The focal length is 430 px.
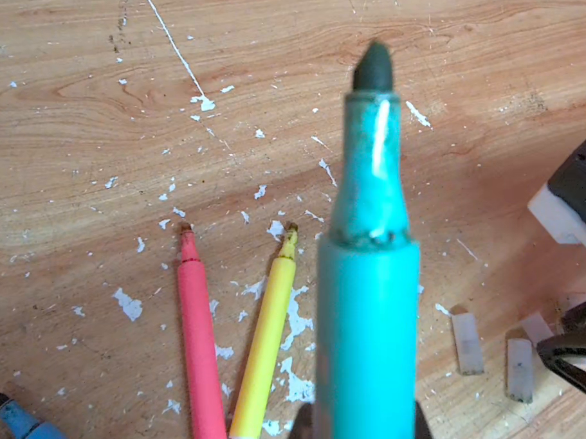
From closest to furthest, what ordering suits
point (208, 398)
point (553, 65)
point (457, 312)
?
point (208, 398)
point (457, 312)
point (553, 65)

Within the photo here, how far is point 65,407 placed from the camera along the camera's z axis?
0.244 m

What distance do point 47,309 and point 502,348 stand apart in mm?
281

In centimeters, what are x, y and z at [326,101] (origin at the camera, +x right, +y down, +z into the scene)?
(2.9, -9.1, 34.5)

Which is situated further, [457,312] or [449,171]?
[449,171]

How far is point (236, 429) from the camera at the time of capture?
0.242 meters

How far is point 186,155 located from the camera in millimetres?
307

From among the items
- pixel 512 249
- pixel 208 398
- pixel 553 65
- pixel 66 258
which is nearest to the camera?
pixel 208 398

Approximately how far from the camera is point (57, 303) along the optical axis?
26.1 cm

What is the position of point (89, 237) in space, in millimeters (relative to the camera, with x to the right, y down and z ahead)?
(-118, 8, 276)

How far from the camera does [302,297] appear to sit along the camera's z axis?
0.284 metres

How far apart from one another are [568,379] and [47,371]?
0.977 ft

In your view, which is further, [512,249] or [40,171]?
[512,249]

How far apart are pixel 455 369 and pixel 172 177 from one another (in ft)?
0.725

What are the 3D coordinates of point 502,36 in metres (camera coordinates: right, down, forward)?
(0.222, -0.181, 0.419)

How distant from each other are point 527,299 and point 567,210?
13.9cm

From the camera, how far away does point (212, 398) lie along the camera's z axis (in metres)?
0.245

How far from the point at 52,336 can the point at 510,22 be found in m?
0.477

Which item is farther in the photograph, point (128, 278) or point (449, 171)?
point (449, 171)

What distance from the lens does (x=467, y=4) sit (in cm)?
42.7

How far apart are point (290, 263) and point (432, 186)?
5.27 inches

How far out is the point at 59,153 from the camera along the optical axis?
292 millimetres

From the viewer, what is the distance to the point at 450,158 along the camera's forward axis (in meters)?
0.346
